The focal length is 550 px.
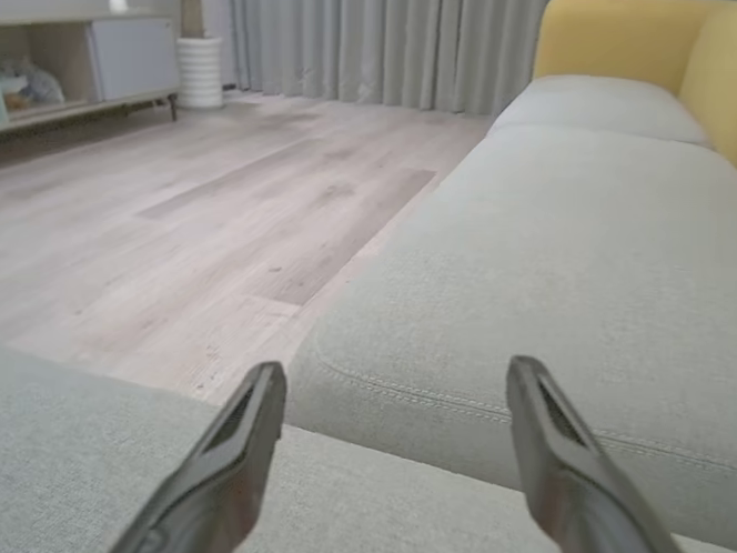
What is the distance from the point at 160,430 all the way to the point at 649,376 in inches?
14.15

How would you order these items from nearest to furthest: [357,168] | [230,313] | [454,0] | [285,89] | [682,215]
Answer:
[682,215]
[230,313]
[357,168]
[454,0]
[285,89]

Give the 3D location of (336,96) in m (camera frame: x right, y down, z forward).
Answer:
(-0.202, -1.154, 3.686)

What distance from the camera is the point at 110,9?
2.771 meters

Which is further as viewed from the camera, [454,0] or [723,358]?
[454,0]

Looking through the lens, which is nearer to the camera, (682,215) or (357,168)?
(682,215)

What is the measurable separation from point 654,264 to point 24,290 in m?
1.305

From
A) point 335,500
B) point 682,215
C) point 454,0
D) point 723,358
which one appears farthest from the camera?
point 454,0

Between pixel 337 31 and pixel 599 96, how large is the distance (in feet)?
7.206

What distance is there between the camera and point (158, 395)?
366 millimetres

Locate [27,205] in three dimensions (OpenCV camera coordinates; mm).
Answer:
(-1073, -218, 1776)

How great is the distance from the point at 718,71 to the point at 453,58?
6.409ft

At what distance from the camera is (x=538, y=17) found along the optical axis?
3139mm

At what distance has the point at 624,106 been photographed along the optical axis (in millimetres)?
1623

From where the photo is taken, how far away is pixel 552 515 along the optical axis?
81 mm

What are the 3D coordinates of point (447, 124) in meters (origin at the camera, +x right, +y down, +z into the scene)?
(0.435, -0.822, 3.088)

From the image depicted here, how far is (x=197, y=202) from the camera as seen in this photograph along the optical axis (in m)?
1.846

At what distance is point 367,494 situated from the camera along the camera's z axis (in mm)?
278

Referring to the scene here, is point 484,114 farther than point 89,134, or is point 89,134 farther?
point 484,114

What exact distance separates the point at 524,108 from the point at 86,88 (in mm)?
1898

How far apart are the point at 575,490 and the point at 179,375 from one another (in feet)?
3.310

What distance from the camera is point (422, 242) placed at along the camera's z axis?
0.644 m

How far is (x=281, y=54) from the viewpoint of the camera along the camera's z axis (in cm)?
369.9
